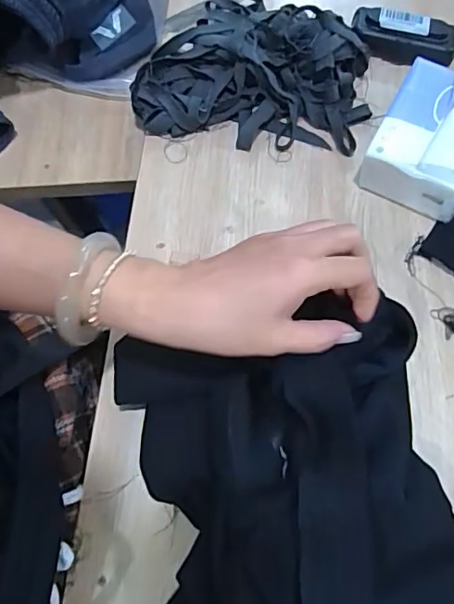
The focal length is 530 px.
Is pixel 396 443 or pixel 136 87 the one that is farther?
pixel 136 87

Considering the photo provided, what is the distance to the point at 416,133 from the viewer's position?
1.346 ft

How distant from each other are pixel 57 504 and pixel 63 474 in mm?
18

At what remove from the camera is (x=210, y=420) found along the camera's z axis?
1.241 feet

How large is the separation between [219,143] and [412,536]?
35.1cm

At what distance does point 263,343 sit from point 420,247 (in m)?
0.205

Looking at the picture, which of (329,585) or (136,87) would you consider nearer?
(329,585)

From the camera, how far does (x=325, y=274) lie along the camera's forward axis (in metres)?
0.304

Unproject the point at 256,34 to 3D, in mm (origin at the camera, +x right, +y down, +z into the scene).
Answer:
(28, -254, 457)

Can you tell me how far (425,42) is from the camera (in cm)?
46.8

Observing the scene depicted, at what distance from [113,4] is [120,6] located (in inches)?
1.15

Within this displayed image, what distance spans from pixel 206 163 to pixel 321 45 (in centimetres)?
15.4

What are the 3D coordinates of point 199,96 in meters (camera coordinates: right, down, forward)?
(-0.024, -0.200, 0.477)

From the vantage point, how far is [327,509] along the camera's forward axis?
0.355m

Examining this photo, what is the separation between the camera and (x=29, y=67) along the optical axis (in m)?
0.571

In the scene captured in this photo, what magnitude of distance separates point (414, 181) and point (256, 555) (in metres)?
0.295

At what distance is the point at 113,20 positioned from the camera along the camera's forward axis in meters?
0.566

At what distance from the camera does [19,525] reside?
0.355 metres

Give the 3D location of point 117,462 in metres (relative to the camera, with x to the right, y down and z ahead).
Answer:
(-0.077, 0.109, 0.411)

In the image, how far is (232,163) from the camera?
47.7 cm
